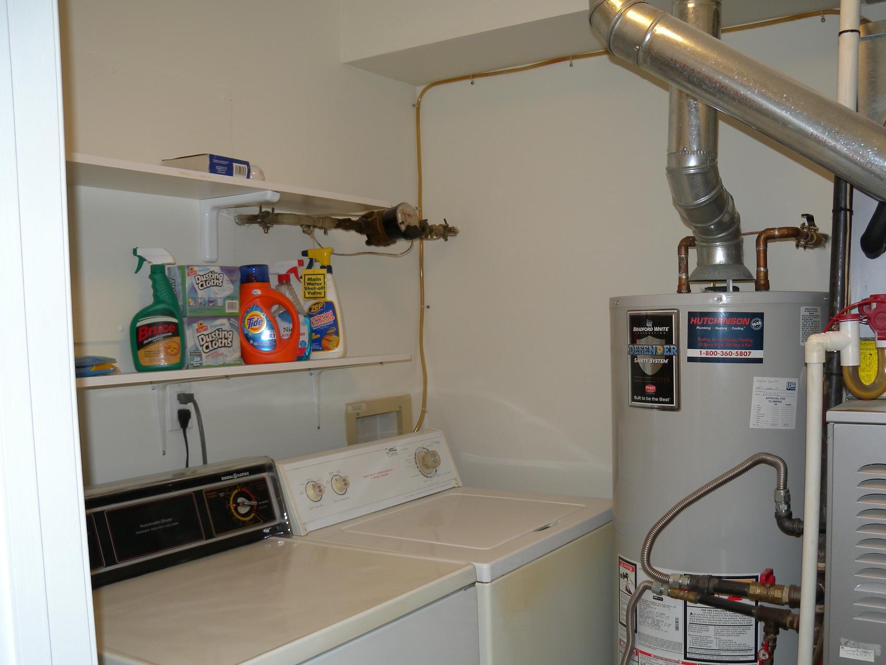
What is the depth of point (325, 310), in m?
2.24
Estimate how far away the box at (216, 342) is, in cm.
192.8
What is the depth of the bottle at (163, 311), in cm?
182.5
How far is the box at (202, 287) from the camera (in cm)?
192.0
